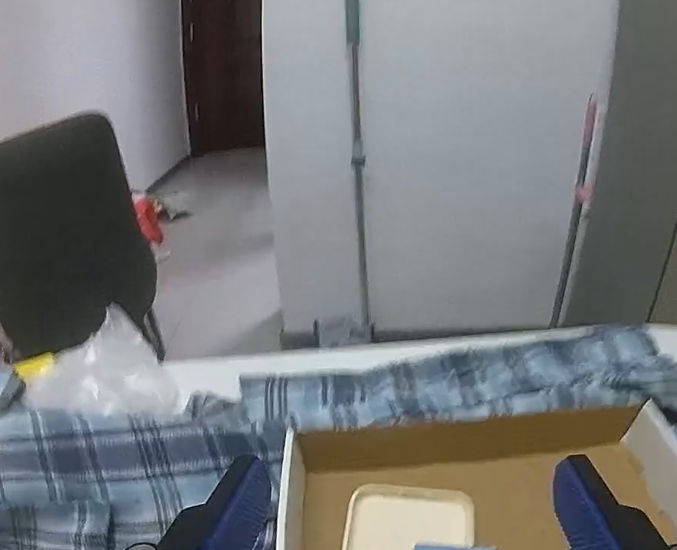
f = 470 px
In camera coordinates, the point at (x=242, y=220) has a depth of 2.7 m.
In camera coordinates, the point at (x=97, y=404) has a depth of 0.3 m.
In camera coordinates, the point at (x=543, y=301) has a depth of 1.4 m.
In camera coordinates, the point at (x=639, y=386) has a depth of 0.3 m.
